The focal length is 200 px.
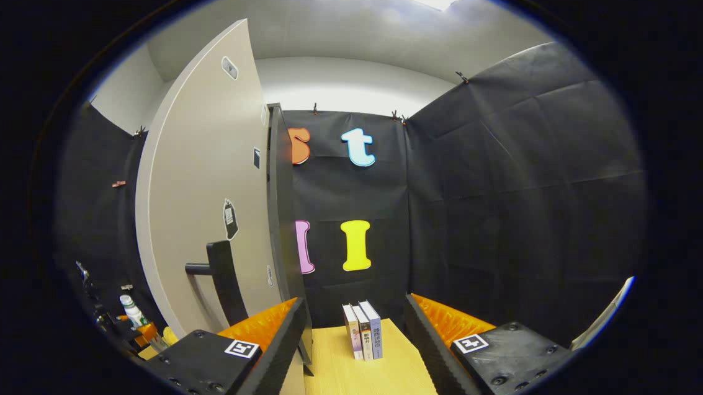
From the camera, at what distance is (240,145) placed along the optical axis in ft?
0.815

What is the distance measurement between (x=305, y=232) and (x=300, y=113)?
749 millimetres

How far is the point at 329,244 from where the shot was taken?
934 millimetres

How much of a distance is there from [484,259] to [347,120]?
41.39 inches

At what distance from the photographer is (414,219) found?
1011 mm

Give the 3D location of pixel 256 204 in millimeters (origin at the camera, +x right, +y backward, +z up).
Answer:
(-165, -317, -12)

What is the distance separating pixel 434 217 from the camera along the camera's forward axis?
87.8cm

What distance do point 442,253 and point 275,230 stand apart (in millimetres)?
736

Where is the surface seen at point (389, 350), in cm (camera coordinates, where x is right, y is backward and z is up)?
(13.7, -48.4, -60.3)

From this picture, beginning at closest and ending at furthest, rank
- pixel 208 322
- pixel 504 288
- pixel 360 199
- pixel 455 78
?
1. pixel 208 322
2. pixel 504 288
3. pixel 360 199
4. pixel 455 78

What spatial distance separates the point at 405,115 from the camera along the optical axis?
1.241m

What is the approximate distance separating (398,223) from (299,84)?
1197 mm

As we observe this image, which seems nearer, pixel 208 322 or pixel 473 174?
pixel 208 322

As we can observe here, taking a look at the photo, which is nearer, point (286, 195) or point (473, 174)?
point (286, 195)

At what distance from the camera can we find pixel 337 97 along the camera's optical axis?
45.81 inches

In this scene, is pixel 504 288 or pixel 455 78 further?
pixel 455 78

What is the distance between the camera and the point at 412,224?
3.341ft

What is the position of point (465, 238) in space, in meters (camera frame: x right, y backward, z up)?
(0.460, -0.686, -0.179)

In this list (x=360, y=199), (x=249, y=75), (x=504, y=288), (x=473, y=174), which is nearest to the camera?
(x=249, y=75)

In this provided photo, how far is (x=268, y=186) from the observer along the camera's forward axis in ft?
1.305

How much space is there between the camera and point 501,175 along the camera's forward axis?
1.771 ft

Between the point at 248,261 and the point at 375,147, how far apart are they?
3.218ft

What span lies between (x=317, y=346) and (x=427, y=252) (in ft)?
2.309
